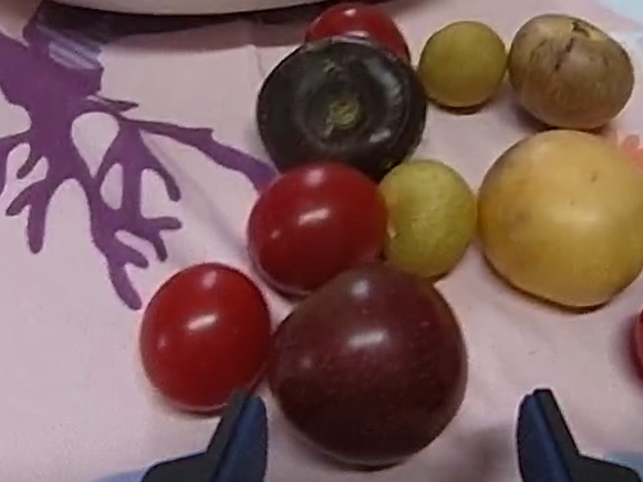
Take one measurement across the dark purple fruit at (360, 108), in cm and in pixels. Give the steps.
Actual size ≈ 4.4 cm
Edges: (257, 97), (426, 116)
Size in pixels = √((426 - 257)² + (116 - 97)²) = 170 px
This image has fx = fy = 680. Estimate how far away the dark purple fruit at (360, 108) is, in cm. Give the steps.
Depth = focal length · actual size / size in pixels = 680 · 4.4 / 170 = 17.6 cm
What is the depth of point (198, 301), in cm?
13.0
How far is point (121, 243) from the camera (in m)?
0.16
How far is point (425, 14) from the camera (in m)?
0.24
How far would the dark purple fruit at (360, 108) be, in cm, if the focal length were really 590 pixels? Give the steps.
Depth = focal length · actual size / size in pixels = 590 · 4.4 / 170 = 15.3 cm
